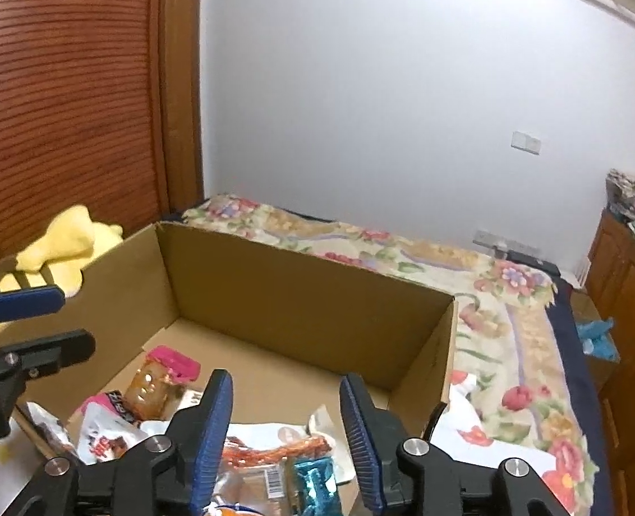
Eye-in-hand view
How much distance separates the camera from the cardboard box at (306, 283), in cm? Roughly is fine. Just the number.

30

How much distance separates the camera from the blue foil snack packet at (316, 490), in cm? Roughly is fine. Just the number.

21

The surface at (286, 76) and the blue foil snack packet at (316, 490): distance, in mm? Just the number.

2009

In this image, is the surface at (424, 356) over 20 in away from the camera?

no

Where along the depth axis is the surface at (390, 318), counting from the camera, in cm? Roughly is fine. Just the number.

28

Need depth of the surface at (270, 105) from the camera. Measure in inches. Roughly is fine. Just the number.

75

